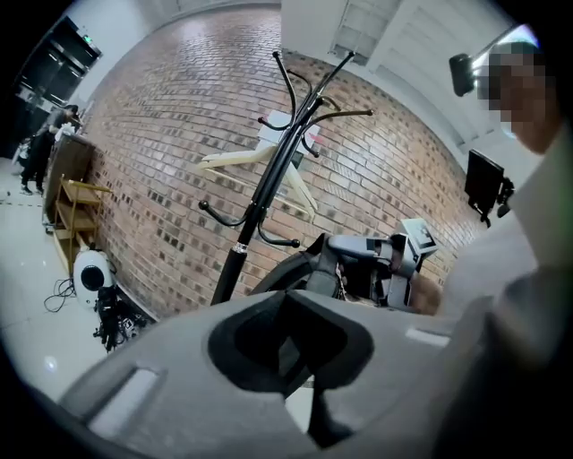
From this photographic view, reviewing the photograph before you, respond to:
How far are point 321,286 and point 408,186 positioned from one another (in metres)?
0.979

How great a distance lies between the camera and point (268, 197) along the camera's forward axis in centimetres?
34.2

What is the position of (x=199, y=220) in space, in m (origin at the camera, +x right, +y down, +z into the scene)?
(-0.454, -0.041, 0.635)

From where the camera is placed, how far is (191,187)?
24.76 inches

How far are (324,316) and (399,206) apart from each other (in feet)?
3.091

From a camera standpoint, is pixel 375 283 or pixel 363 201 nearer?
pixel 375 283

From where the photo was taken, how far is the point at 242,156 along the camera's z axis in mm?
363

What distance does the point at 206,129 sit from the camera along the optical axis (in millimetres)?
627

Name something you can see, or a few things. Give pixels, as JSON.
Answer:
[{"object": "bag", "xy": [292, 272]}]

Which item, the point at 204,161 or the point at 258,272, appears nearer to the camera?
the point at 204,161

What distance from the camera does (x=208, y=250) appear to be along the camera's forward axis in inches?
25.19

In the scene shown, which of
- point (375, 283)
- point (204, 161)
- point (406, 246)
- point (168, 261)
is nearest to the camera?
point (406, 246)

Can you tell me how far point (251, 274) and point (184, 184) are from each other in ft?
2.013

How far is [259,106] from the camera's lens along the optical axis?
0.641m

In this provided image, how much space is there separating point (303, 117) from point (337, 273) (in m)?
0.377

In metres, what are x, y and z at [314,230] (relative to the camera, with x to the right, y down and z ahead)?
(0.142, 0.014, 0.664)

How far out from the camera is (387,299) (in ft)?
0.513

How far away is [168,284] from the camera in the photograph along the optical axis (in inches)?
24.75
